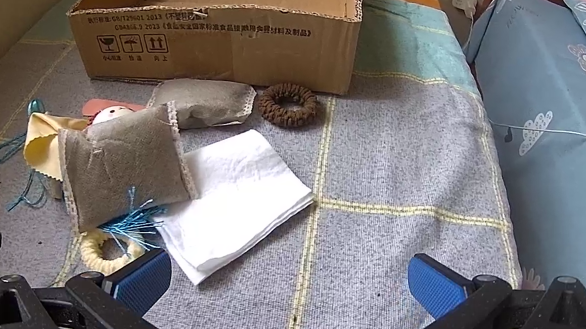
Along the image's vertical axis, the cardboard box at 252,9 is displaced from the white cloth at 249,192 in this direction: up.
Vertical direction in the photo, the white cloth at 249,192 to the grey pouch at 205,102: up.
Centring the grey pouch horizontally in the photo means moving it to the right.
